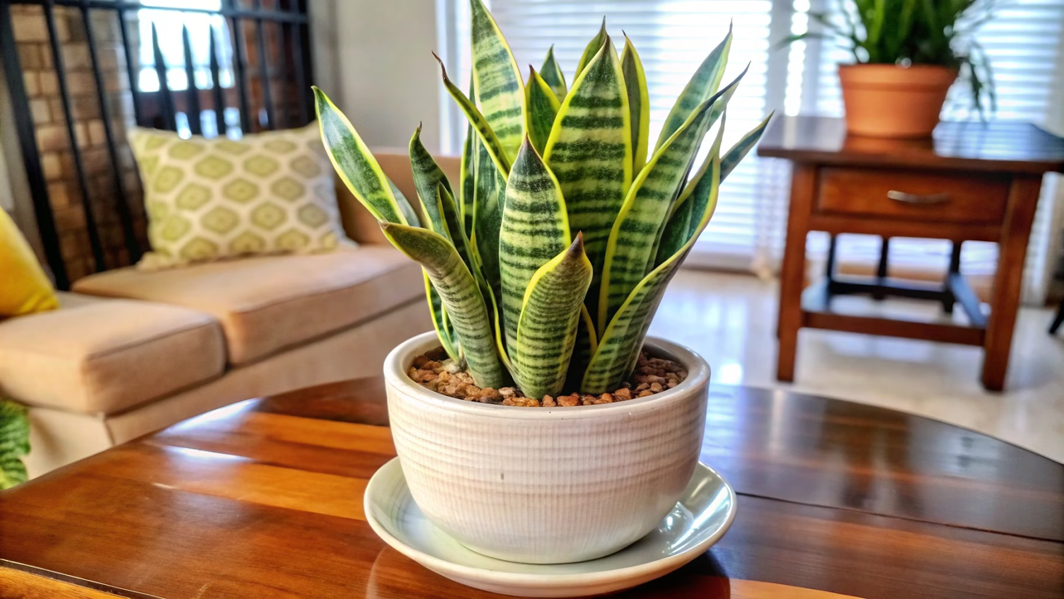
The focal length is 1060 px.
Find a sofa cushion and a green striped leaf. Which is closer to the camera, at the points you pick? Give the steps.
Sofa cushion: pixel (276, 293), depth: about 168.5 cm
Green striped leaf: pixel (593, 156), depth: about 62.8 cm
Depths: 62.8 < 168.5
Closer to the camera: green striped leaf
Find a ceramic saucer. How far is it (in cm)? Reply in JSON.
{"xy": [553, 579], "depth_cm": 63.6}
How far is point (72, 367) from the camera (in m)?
1.36
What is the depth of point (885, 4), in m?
1.82
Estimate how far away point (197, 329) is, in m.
1.53
